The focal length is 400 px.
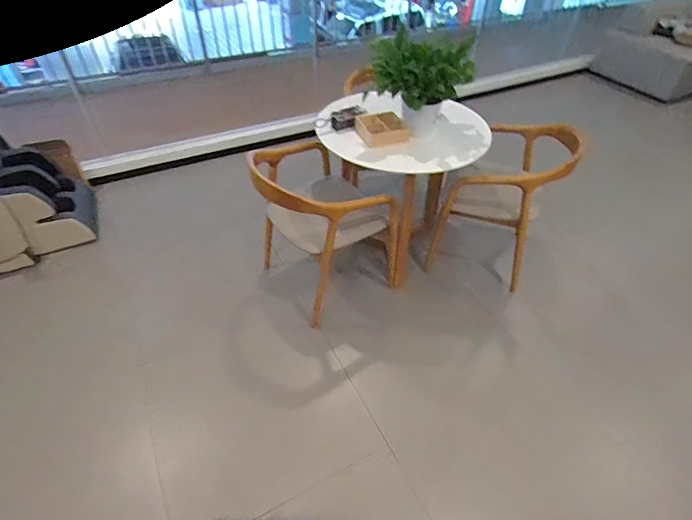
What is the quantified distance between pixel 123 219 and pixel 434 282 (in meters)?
1.882

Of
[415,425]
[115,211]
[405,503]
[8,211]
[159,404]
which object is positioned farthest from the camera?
[115,211]

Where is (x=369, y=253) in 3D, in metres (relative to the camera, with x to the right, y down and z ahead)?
(0.127, -0.037, 2.189)

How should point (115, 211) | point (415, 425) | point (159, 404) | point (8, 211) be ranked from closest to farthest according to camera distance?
point (415, 425)
point (159, 404)
point (8, 211)
point (115, 211)

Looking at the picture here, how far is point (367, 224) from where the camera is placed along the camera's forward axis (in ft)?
6.093

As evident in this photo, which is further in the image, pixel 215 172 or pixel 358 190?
pixel 215 172

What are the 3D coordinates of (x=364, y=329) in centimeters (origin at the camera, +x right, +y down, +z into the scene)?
(9.9, 37.6, 216.8)

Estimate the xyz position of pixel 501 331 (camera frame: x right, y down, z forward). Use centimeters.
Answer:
(74.3, 34.3, 191.9)

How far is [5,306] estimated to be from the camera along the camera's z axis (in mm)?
2130

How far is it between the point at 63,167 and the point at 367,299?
1971 mm

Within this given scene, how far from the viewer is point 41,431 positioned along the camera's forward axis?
1.752 m

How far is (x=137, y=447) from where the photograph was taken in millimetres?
1619

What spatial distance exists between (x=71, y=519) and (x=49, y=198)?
60.39 inches

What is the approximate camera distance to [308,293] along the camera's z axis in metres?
2.097

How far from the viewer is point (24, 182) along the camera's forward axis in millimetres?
2067

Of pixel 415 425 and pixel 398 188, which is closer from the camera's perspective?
pixel 415 425

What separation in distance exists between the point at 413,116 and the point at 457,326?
106.4cm

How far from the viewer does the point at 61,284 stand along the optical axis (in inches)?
88.11

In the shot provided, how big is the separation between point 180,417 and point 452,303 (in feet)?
4.608

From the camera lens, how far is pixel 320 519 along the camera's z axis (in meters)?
1.388

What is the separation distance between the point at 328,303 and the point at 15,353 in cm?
156.9

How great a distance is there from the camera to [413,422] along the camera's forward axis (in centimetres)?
159.5

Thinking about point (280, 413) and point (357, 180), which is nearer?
point (280, 413)
